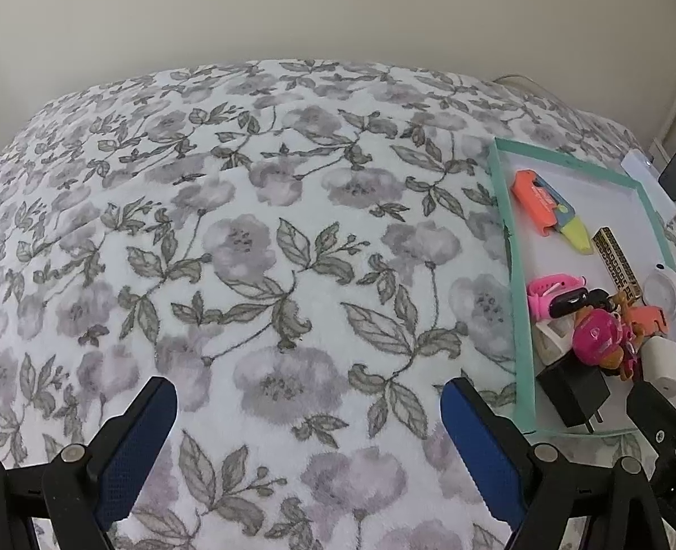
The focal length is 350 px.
Q1. Give me the depth of the tray located at [513, 258]. Round it.
A1. It's about 27 cm away.

Q2. From the camera, how far is pixel [571, 95]? Round it.
A2. Roughly 45 cm.

Q3. How far away from the viewer does pixel [455, 153] sit? Round it.
A3. That's 36 cm.

Q4. What is the distance between the camera and pixel [188, 512]? Round it.
A4. I'd say 18 cm.

Q5. Can you tell how far pixel [197, 481] is from the camera? Round it.
A5. That's 19 cm.

Q6. Estimate the real-world distance between the tray located at [513, 258] and pixel [287, 521]. Round it.
A6. The distance is about 26 cm.

Q7. What is the direct line distance between pixel [455, 153] and pixel [571, 95]? Round it.
A7. Somewhere around 36 cm.

